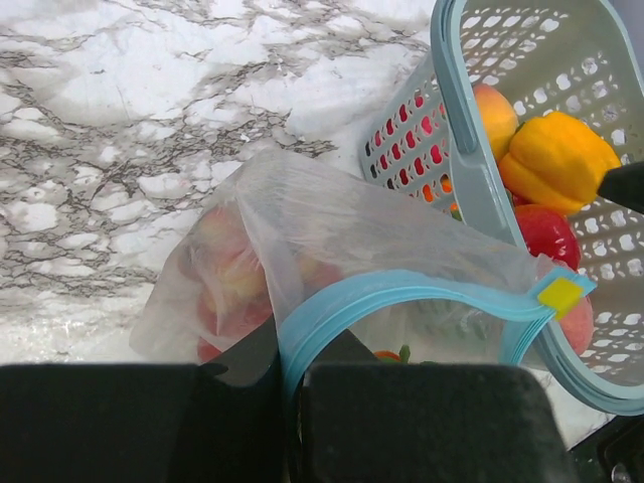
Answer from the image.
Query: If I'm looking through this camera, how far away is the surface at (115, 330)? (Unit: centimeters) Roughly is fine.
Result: 29 cm
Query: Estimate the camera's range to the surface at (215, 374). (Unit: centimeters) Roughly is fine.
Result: 7 cm
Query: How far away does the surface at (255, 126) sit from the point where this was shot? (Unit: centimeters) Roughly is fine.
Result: 36 cm
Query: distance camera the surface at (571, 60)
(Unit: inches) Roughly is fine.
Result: 13 in
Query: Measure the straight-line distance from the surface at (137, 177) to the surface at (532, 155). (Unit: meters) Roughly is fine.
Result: 0.32 m
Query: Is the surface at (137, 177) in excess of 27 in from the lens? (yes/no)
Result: no
